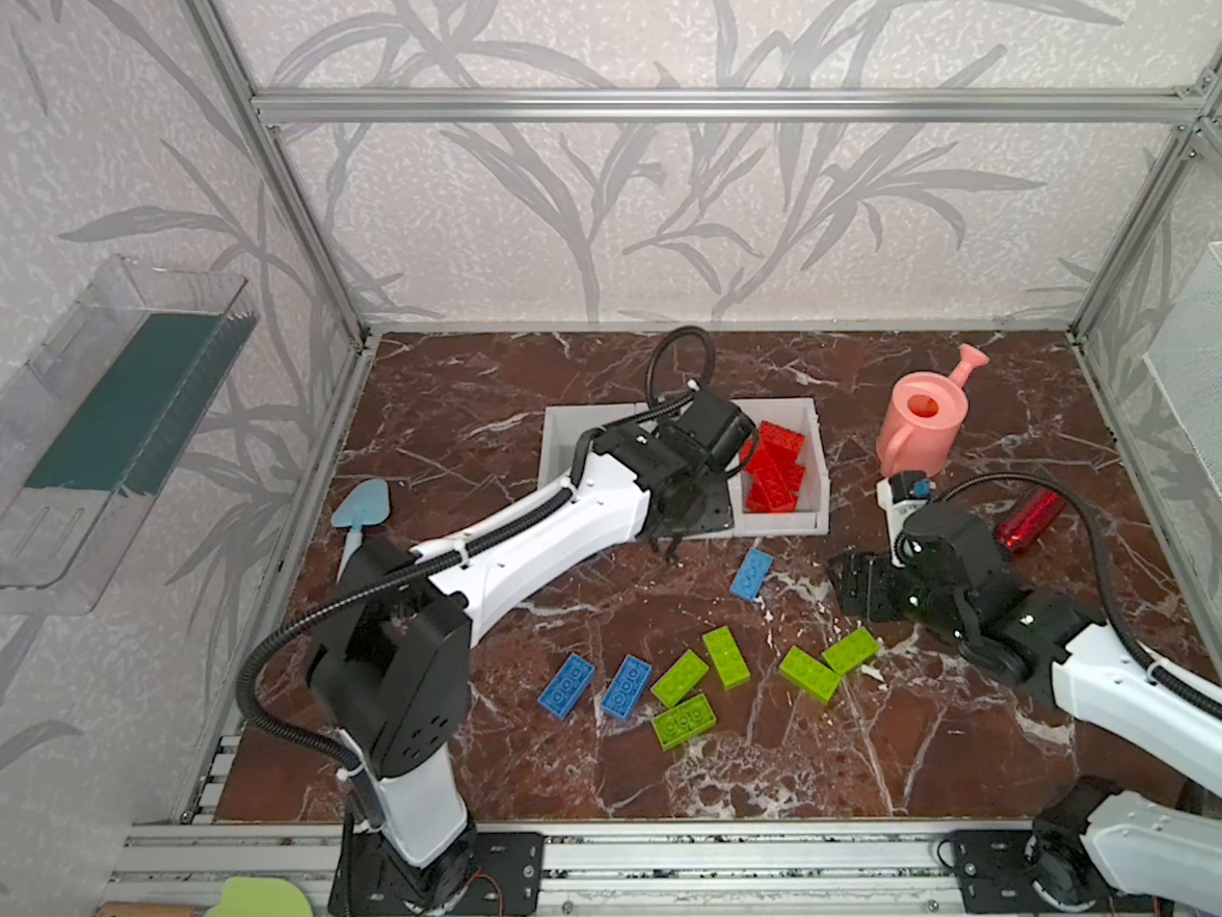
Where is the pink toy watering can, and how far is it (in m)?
(919, 430), 0.969 m
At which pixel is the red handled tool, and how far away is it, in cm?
(1036, 515), 97.4 cm
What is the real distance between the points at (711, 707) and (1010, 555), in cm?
41.4
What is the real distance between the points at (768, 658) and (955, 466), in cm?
38.7
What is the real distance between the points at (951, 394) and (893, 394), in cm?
7.4
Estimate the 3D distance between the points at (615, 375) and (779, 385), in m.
0.252
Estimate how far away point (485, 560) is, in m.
0.496
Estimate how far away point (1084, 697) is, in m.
0.554
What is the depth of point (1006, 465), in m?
1.068
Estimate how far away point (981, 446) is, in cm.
109.0
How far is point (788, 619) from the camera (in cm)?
92.6
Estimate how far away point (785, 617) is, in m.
0.925
